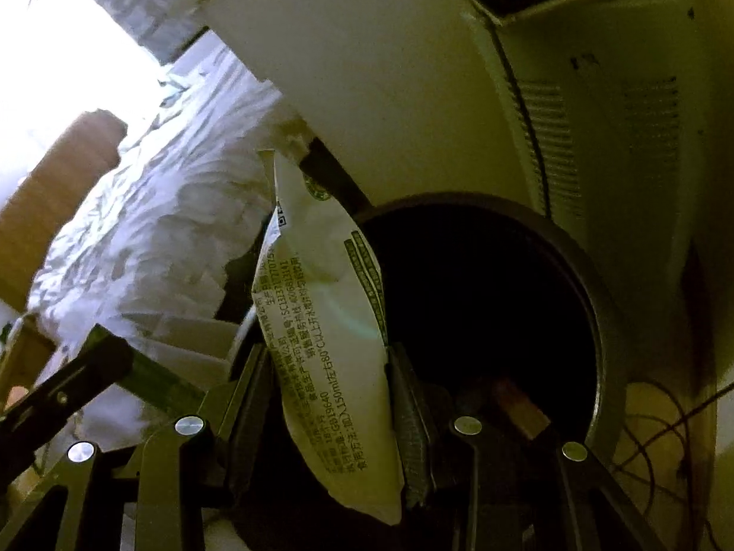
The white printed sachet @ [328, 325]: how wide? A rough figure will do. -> approximately 39 millimetres
